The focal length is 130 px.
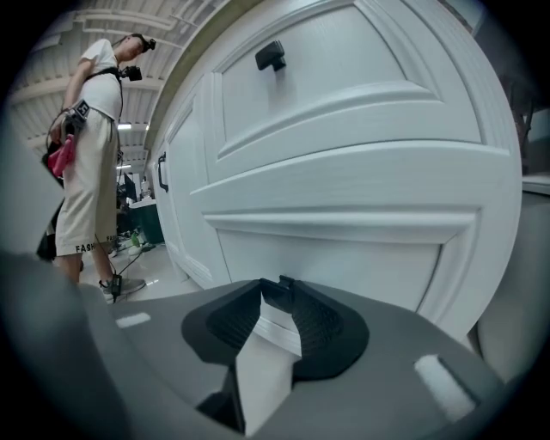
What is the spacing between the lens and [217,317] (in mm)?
54

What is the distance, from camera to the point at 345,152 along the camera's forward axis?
67 millimetres

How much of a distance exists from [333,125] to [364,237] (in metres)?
0.077

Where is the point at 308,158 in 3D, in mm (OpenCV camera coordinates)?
(23, -40, 81)

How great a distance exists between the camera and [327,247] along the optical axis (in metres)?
0.089

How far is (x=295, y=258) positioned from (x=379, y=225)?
0.073m

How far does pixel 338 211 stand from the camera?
7.8cm

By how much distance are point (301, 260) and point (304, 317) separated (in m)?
0.047

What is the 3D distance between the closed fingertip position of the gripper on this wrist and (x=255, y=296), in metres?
0.018

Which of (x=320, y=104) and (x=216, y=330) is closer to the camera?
(x=216, y=330)

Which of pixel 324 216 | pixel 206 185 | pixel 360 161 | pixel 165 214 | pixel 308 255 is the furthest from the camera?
pixel 165 214

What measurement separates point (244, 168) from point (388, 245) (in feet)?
0.453

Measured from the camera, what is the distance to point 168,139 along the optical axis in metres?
0.280

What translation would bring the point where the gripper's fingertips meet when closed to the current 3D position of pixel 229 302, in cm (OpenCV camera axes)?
(-1.9, -0.5, -4.3)

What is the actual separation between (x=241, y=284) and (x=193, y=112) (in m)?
0.283

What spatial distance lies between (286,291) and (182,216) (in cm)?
31.8

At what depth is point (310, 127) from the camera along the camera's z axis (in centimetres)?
8.0

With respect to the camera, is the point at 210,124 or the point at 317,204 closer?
the point at 317,204

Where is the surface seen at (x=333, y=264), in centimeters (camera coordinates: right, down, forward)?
(4.3, 3.5, 8.9)

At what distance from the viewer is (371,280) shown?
0.256 ft

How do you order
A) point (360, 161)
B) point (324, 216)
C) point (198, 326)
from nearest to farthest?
point (198, 326) → point (360, 161) → point (324, 216)

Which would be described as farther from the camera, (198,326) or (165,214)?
(165,214)

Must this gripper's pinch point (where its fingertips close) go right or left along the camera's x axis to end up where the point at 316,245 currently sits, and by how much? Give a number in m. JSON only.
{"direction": "right", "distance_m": 0.039}

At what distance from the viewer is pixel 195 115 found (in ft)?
0.555

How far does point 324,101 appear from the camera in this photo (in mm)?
71

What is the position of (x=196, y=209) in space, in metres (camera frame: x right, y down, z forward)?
(-0.152, -0.017, 0.227)

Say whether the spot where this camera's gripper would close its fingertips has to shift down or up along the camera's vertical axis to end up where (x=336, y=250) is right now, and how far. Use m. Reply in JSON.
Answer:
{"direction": "up", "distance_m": 0.030}
